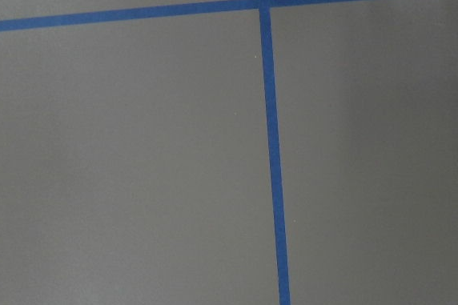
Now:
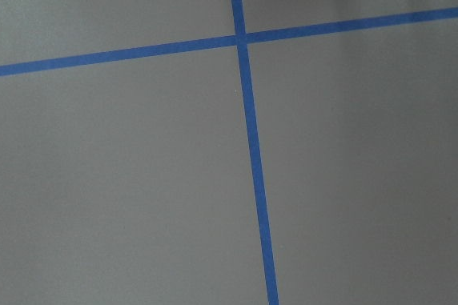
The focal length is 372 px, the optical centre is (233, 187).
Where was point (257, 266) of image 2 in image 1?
[268, 241]
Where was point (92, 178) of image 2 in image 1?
[101, 142]
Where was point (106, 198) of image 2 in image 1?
[116, 164]
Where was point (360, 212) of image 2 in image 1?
[378, 190]
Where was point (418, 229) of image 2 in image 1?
[436, 210]
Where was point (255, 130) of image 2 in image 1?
[274, 100]
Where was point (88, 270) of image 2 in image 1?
[94, 236]
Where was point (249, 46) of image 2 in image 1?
[272, 10]
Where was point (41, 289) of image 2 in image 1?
[45, 254]
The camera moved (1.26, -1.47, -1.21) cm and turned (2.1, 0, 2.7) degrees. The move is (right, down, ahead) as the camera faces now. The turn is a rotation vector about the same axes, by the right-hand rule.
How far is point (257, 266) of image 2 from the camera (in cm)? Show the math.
In image 1: (268, 241)
Lens distortion: small
With the camera's turn undone = (268, 241) rotated by (-2.1, 0, -2.7) degrees = (271, 253)
Parallax in x = 271 - 257 = 14 px
Pixels from centre = 271 - 233 = 38 px
Depth = (focal length × move right - pixels from centre × move ahead) / parallax = (372 × 1.26 - 38 × (-1.21)) / 14 = (468.72 - (-45.98)) / 14 = 514.7 / 14 = 36.8 cm
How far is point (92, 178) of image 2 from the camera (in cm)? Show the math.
In image 1: (101, 142)
Lens distortion: small
With the camera's turn undone = (101, 142) rotated by (-2.1, 0, -2.7) degrees = (100, 162)
Parallax in y = 162 - 178 = -16 px
Pixels from centre = 162 - 187 = -25 px
Depth = (focal length × move down - pixels from centre × move ahead) / parallax = (372 × (-1.47) - (-25) × (-1.21)) / (-16) = (-546.84 - 30.25) / (-16) = -577.09 / (-16) = 36.1 cm
